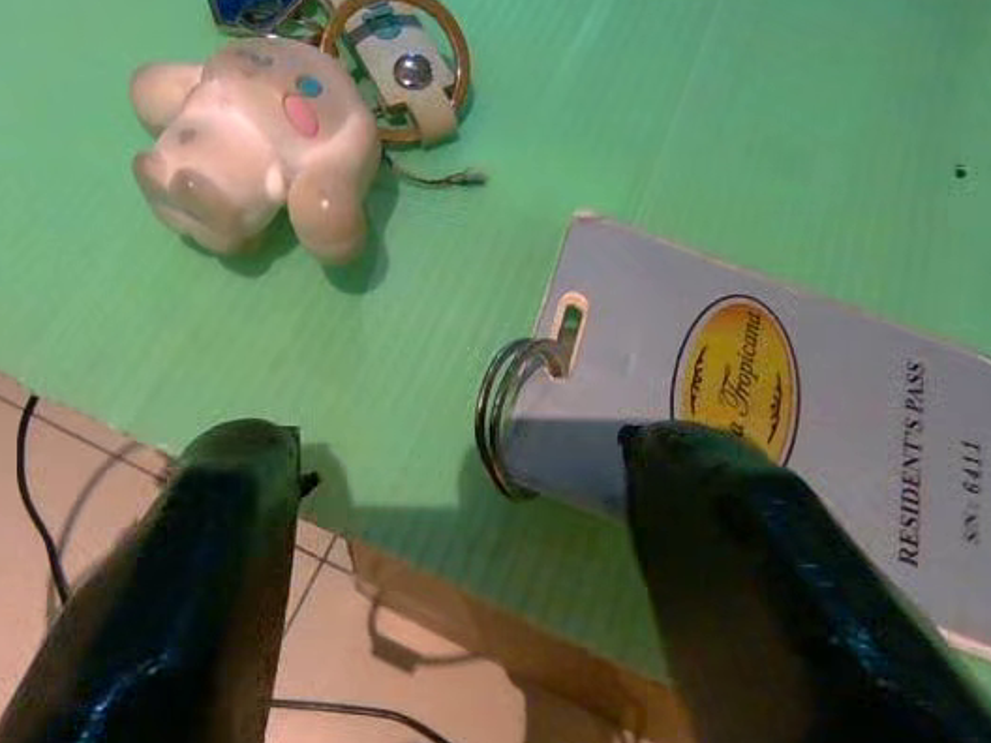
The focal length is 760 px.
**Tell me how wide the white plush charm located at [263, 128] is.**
1.4 in

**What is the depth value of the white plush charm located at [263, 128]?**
4.8 in

